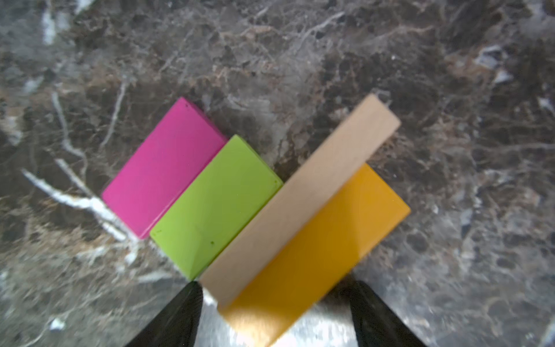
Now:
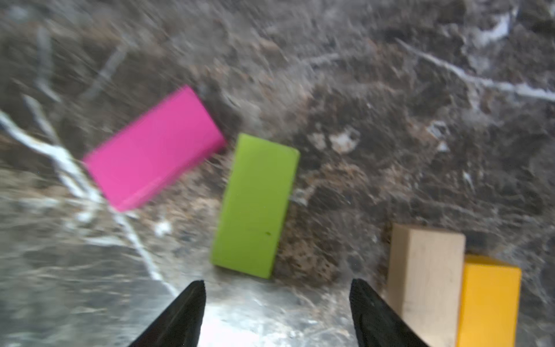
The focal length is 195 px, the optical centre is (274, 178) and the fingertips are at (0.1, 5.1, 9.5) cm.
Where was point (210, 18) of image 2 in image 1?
[197, 25]
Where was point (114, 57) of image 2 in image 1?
[120, 98]
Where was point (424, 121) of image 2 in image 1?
[469, 53]
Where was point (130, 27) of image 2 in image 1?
[126, 63]
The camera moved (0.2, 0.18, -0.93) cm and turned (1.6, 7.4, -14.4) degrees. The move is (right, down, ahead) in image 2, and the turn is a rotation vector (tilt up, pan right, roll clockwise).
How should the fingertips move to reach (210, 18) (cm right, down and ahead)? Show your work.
Match in image 1: (197, 25)
Lens distortion: small
Without the rotation = (197, 25) rotated by (-1.6, -7.4, 14.4) degrees = (211, 9)
Shift in y = 9 - 18 = -9 px, too small to triangulate
Estimated depth: about 10.8 cm
Right of the camera: about -3.6 cm
Down from the camera: about -8.2 cm
Offset = (right, down, depth) - fingertips = (-3.6, -8.2, 10.8) - (0.1, 5.1, 9.5) = (-3.7, -13.3, 1.3) cm
Would the fingertips close on that exact spot? no
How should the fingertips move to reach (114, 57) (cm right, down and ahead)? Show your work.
Match in image 1: (120, 98)
Lens distortion: small, but non-square pixels can throw off triangulation
Estimated depth: about 10.6 cm
Right of the camera: about -8.7 cm
Down from the camera: about -6.1 cm
Offset = (right, down, depth) - fingertips = (-8.7, -6.1, 10.6) - (0.1, 5.1, 9.5) = (-8.8, -11.2, 1.1) cm
Would the fingertips close on that exact spot? no
